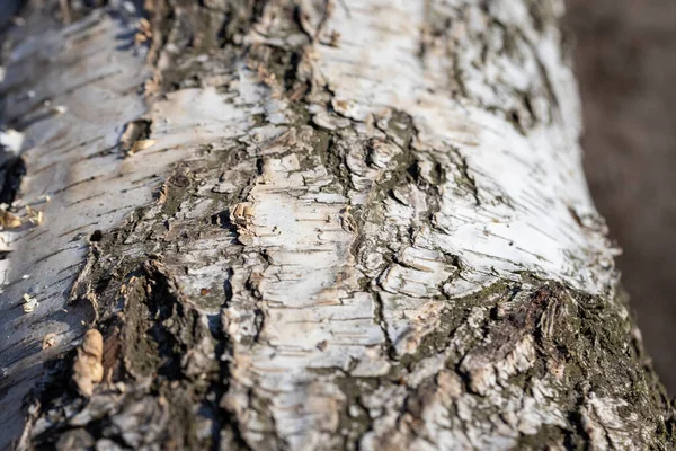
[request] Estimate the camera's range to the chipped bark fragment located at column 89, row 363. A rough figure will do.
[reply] approx. 19 in
